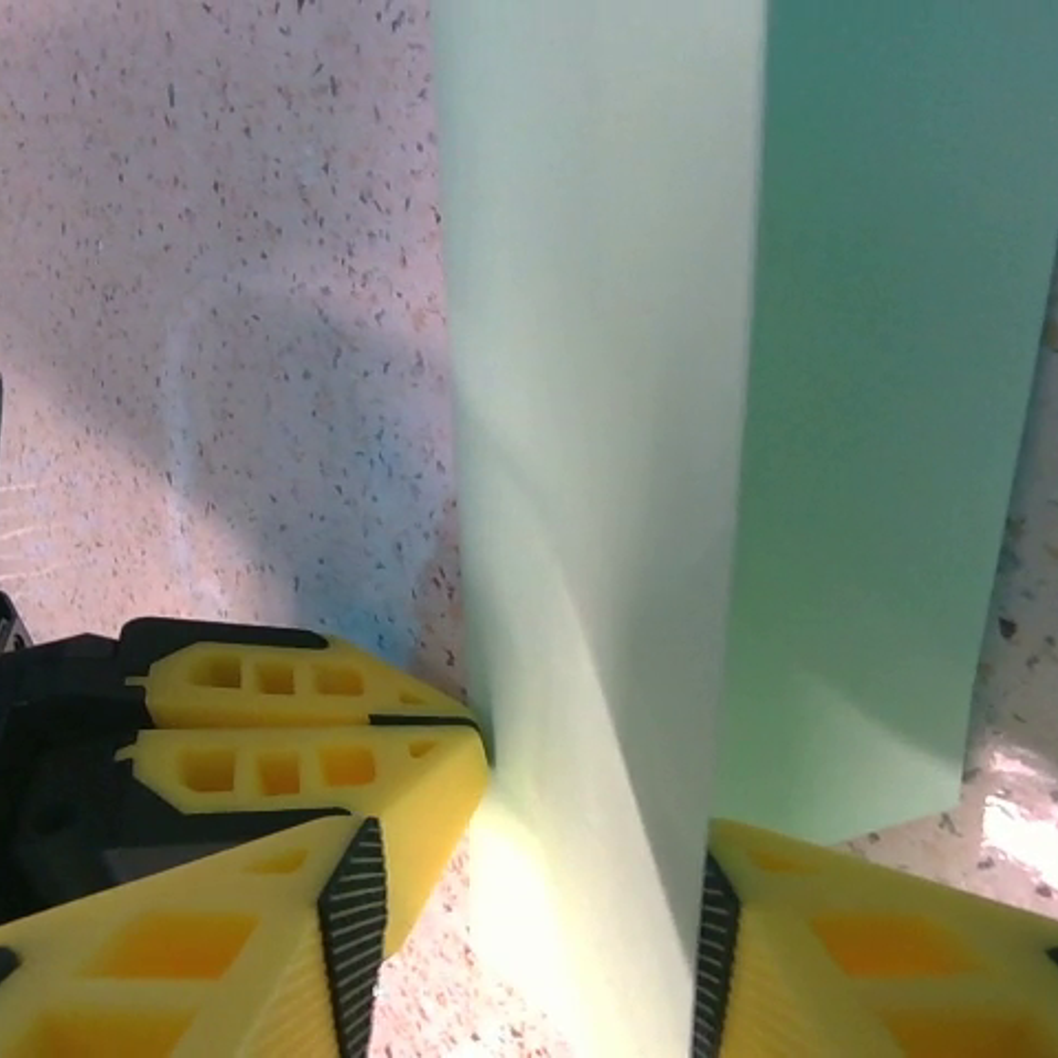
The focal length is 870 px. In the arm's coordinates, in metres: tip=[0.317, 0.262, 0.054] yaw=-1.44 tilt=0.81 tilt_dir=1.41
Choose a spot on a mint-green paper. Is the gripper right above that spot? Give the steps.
Mint-green paper: at (922, 120)
Where the gripper would land: (755, 716)
Error right in the picture ≈ 0.022 m
Error up in the picture ≈ 0.074 m
Picture right, in the arm's axes = (cos(yaw), sin(yaw)) = (cos(-1.44), sin(-1.44)) = (0.130, -0.991)
Picture up, in the arm's axes = (-sin(yaw), cos(yaw)) = (0.991, 0.130)
Move = error right × picture right + error up × picture up = 0.022 × (0.130, -0.991) + 0.074 × (0.991, 0.130) = (0.076, -0.012) m
New position = tip + move = (0.317, 0.262) + (0.076, -0.012) = (0.393, 0.250) m
Length of the move = √(0.076² + (-0.012)²) = 0.077 m
Lined up (within 0.02 m)? 0.077 ≥ 0.02, so no
